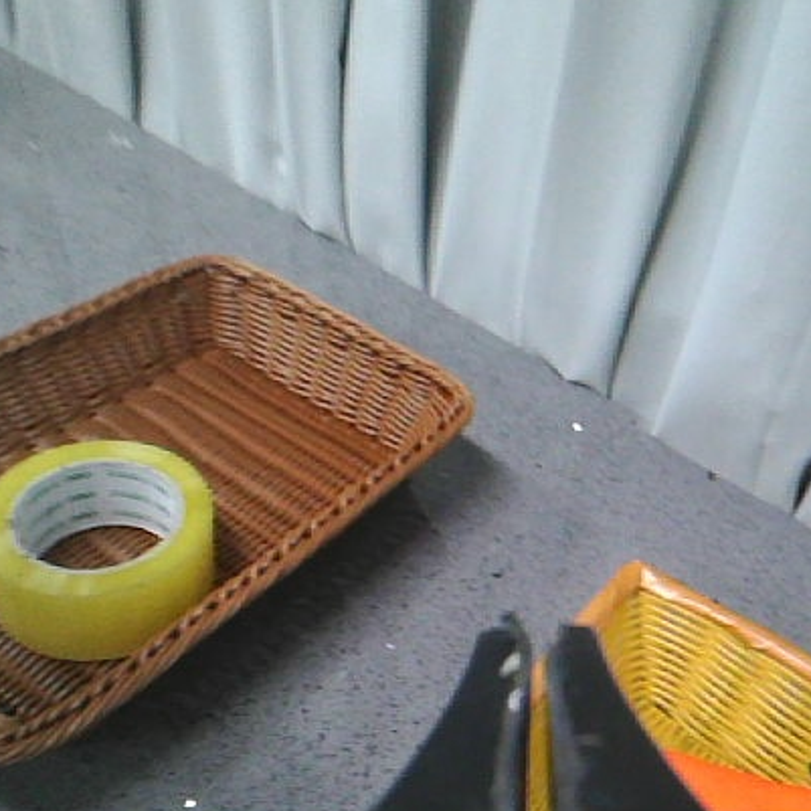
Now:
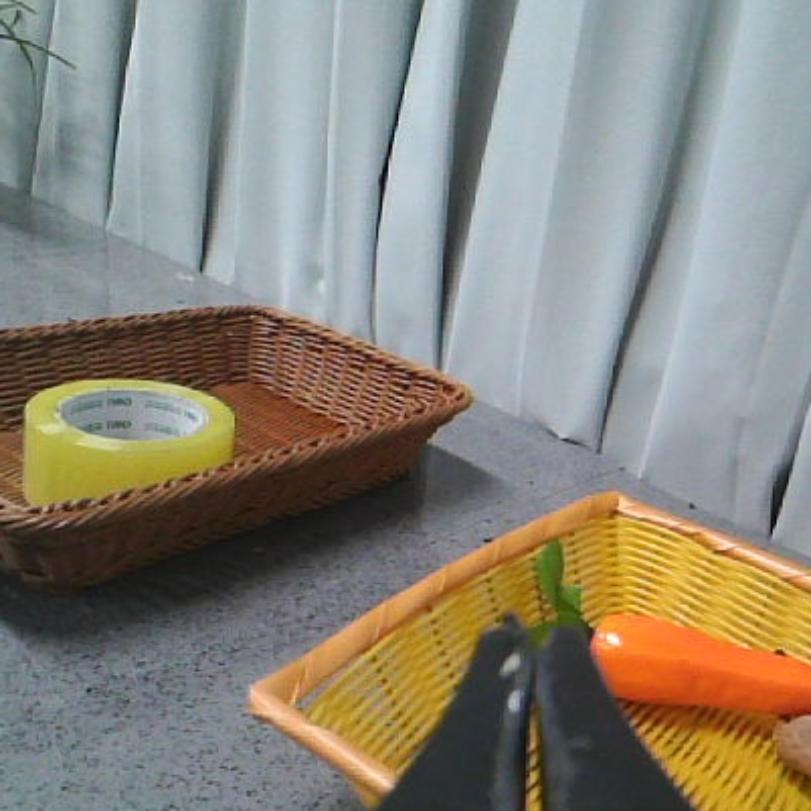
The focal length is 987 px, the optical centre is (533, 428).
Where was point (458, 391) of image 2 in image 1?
[457, 399]
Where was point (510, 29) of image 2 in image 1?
out of view
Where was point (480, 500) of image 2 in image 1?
[486, 505]
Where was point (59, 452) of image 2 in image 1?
[21, 596]
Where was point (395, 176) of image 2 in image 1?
[360, 60]
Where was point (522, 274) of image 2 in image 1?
[521, 201]
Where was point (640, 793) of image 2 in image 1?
on the gripper
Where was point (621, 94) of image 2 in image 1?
[644, 0]
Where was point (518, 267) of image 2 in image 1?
[516, 193]
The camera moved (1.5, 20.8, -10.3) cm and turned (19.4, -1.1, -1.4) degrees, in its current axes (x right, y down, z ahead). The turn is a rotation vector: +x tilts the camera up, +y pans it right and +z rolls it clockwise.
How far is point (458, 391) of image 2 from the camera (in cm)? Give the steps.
In image 1: (457, 399)
Lens distortion: small
Corrected for the turn = (457, 399) rotated by (-19.4, 1.1, 1.4) degrees = (469, 741)
Parallax in y = 741 - 391 = 350 px
Pixels from centre = 741 - 428 = 313 px
Depth = (focal length · move down - pixels from centre · move ahead) / parallax = (987 · 20.8 - 313 · (-10.3)) / 350 = (20529.6 - (-3223.9)) / 350 = 23753.5 / 350 = 67.9 cm
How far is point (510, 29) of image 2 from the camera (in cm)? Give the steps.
In image 1: out of view, so can't triangulate
Depth ≈ 80.2 cm
